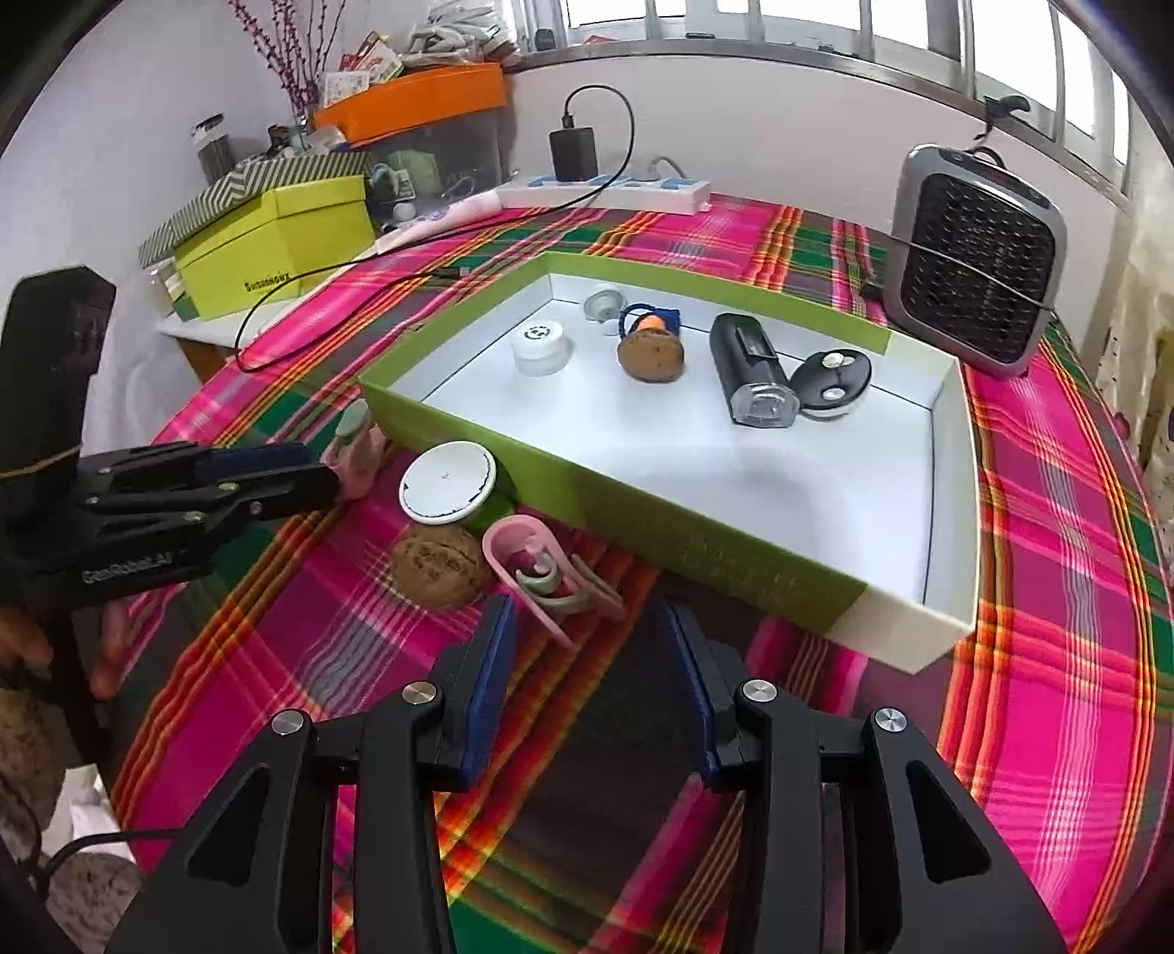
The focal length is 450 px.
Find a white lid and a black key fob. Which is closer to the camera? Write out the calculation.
White lid: pixel (450, 478), depth ≈ 14.2 cm
Black key fob: pixel (829, 385), depth ≈ 17.0 cm
Comparison: 14.2 < 17.0
Closer to the camera: white lid
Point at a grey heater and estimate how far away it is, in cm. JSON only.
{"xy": [943, 296], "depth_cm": 18.5}
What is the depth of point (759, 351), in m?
0.18
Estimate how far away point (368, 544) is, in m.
0.17
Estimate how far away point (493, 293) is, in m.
0.23
